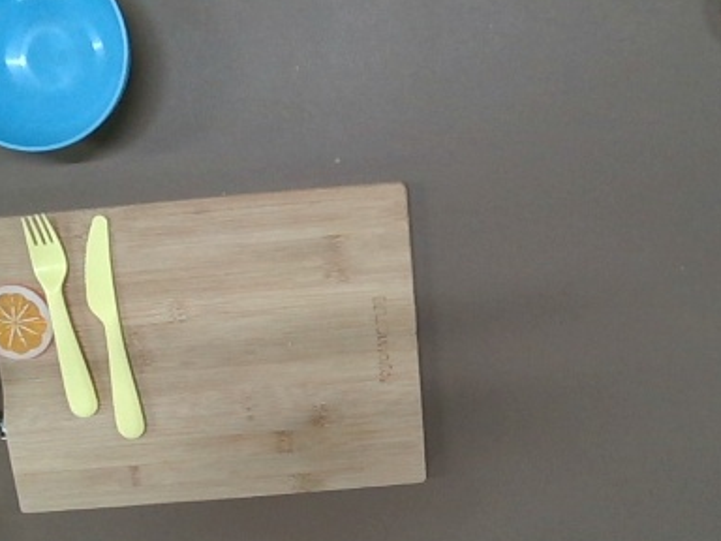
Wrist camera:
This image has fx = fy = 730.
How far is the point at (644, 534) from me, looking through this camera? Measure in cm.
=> 60.4 centimetres
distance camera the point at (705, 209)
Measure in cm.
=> 56.2 centimetres
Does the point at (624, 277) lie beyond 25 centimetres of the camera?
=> Yes
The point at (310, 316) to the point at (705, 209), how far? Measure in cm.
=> 31.3 centimetres
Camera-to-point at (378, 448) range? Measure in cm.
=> 57.4 centimetres
